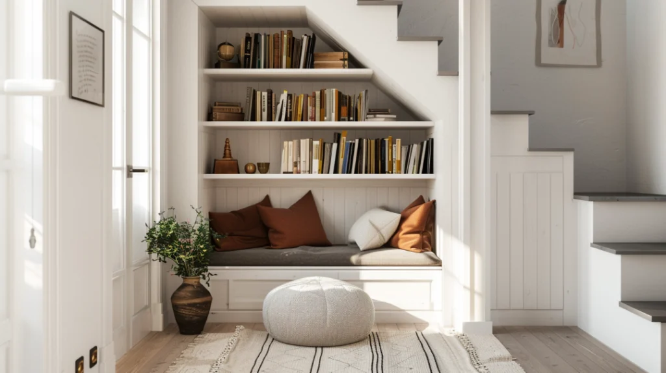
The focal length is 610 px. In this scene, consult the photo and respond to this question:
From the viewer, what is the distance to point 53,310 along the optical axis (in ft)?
7.23

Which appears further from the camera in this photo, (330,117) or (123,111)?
(330,117)

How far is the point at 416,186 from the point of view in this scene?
451cm

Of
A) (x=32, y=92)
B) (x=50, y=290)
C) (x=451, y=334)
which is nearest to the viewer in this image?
(x=32, y=92)

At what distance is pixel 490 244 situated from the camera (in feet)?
12.6

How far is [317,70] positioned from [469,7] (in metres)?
1.05

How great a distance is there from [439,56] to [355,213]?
4.35 ft

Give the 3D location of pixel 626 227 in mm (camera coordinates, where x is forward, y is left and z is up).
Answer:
(3623, -1746, -242)

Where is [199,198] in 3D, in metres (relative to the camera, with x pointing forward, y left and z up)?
(4.02, 0.88, -0.08)

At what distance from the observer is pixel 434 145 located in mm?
4074

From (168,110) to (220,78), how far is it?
591 millimetres

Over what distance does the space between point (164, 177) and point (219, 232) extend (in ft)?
1.82

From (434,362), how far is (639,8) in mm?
3013

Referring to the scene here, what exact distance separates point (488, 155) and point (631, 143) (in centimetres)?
150

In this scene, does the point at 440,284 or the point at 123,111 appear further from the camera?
the point at 440,284

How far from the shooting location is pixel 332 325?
10.9 feet

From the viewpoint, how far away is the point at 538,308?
391 cm

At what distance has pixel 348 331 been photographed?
334 cm

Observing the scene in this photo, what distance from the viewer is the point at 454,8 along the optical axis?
455 centimetres

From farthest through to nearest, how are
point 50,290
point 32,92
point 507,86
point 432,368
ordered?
1. point 507,86
2. point 432,368
3. point 50,290
4. point 32,92

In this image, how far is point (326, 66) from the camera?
13.6 feet

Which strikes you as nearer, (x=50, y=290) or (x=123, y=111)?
(x=50, y=290)

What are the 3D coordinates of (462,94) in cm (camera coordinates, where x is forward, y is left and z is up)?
(372, -79, 56)
